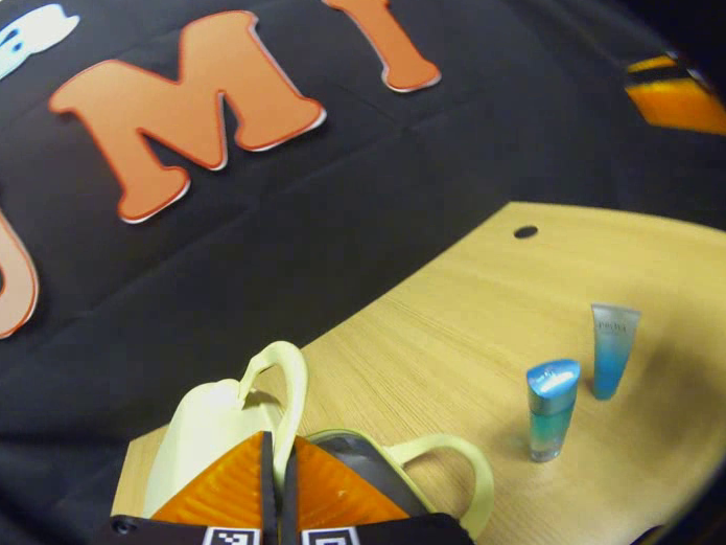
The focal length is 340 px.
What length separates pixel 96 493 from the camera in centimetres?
28.8

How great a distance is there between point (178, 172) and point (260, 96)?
6.17 inches

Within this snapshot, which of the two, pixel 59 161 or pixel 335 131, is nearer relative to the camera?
pixel 59 161

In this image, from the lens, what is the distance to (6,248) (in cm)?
23.7

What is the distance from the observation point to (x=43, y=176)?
24.7cm

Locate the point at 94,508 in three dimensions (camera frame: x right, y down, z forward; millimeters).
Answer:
(-383, 431, 254)

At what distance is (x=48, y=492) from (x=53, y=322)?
0.322m

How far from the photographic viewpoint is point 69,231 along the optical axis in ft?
0.938

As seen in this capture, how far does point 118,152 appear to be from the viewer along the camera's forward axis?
0.295m

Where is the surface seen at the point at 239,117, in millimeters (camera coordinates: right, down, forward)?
(-142, -227, 357)

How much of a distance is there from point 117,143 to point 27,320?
30.7 cm

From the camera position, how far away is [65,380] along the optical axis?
314mm

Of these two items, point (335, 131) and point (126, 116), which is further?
point (335, 131)

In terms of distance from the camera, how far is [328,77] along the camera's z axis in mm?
397

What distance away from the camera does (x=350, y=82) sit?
1.355 feet

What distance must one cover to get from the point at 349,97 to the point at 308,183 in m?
0.163

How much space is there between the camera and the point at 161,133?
315mm

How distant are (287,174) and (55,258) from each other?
1.103 feet

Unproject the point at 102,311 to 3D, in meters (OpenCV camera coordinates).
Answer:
(-0.334, 0.056, 0.330)

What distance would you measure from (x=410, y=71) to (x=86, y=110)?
0.483 metres

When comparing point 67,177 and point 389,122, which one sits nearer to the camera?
point 67,177
